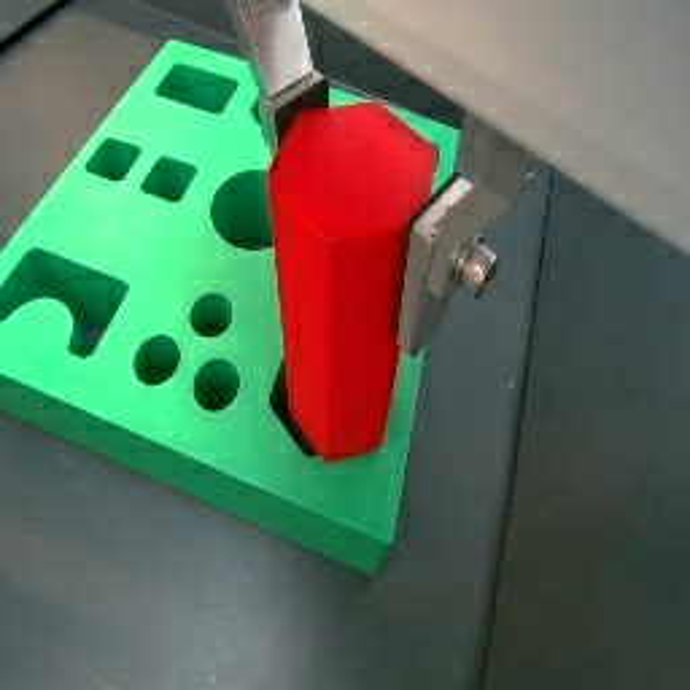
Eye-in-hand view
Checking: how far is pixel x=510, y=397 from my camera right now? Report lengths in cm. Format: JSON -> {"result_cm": 26.9}
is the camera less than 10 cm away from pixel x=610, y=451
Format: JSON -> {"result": false}
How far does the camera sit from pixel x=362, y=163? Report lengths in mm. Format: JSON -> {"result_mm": 125}
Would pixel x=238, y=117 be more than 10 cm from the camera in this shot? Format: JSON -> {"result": true}
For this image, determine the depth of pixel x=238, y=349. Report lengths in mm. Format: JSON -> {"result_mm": 211}
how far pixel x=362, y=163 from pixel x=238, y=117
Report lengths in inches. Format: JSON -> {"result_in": 7.8}
